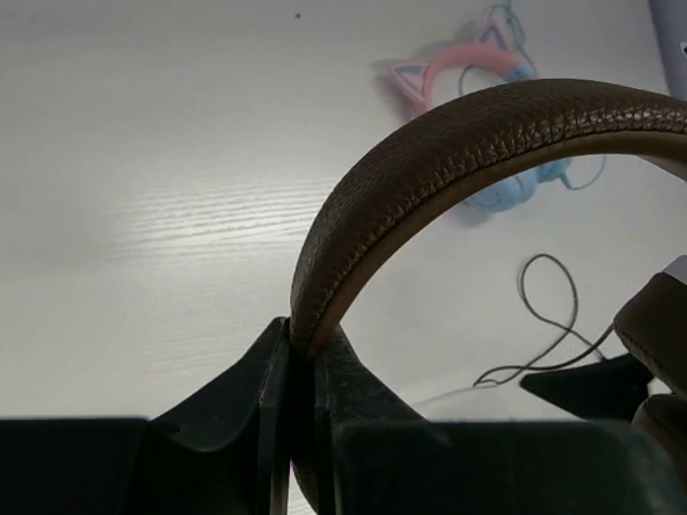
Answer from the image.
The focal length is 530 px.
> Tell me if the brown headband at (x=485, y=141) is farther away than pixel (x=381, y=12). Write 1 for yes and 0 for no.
0
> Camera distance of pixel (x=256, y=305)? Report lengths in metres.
0.461 m.
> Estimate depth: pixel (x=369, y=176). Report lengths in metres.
0.116 m.
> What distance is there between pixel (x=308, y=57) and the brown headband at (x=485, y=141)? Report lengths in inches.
18.1 in.
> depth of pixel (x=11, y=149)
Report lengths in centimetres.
39.2 cm.
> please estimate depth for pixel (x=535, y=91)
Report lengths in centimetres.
11.2 cm.
